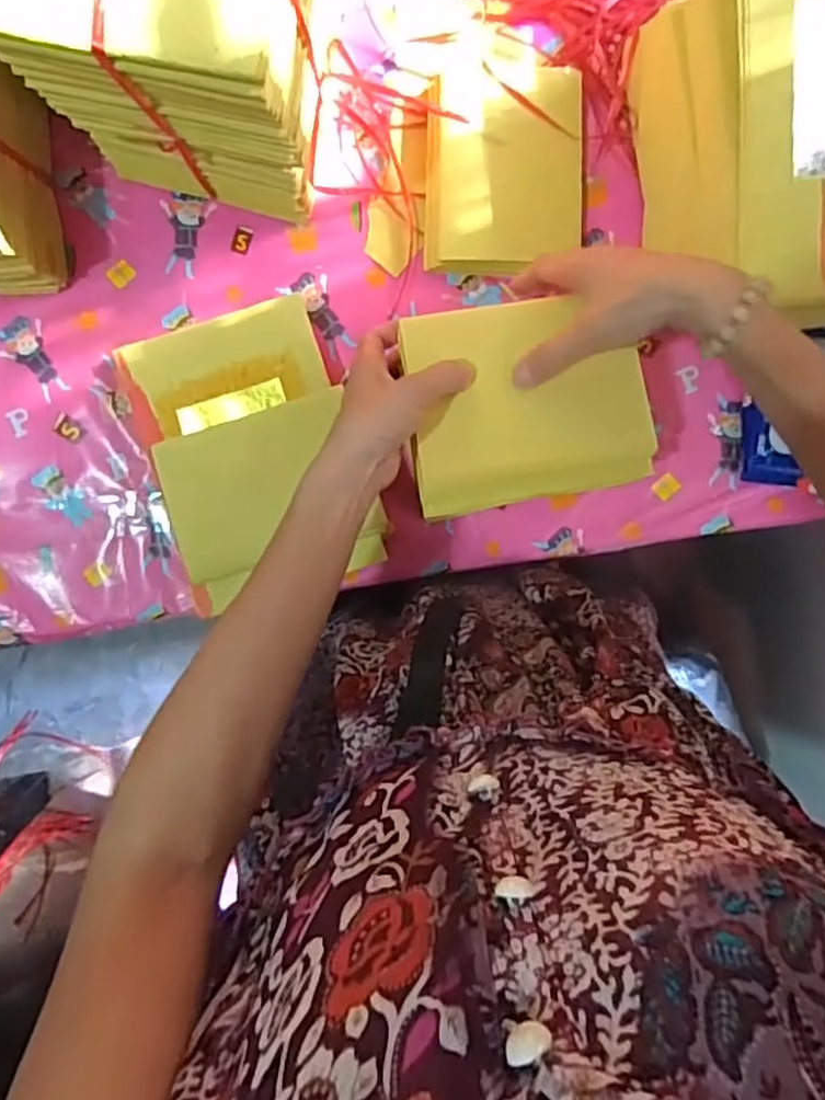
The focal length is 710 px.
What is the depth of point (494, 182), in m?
0.564
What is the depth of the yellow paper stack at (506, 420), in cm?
47.6
